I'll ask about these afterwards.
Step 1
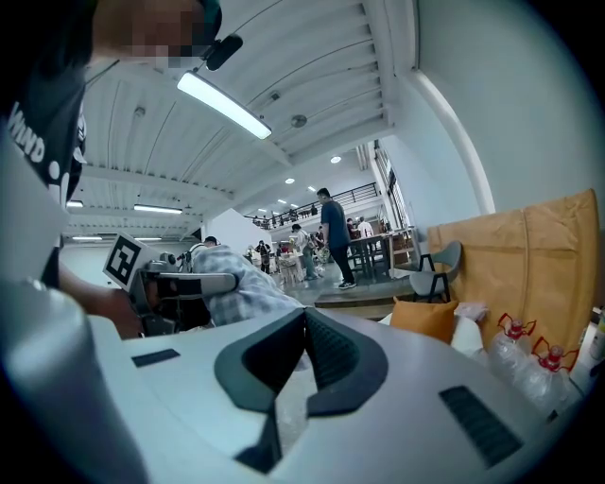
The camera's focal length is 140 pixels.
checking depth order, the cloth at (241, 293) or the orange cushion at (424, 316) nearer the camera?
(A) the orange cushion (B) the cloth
B
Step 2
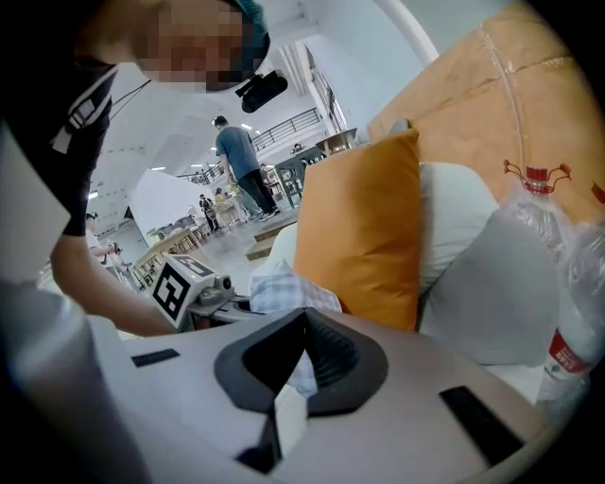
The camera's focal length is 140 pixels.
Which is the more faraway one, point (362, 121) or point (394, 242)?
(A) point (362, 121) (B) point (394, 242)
A
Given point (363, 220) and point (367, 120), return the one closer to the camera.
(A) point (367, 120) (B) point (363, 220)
B
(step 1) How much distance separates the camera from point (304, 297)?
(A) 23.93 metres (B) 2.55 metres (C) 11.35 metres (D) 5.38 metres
B
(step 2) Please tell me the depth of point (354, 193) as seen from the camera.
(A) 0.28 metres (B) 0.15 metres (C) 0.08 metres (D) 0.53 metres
A
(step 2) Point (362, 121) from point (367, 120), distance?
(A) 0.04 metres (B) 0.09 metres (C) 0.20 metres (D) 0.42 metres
C
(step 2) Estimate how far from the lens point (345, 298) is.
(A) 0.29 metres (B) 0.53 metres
A
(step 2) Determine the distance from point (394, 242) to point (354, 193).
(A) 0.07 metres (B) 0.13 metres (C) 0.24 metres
B
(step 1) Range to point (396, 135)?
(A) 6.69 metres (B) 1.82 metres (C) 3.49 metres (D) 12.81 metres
B
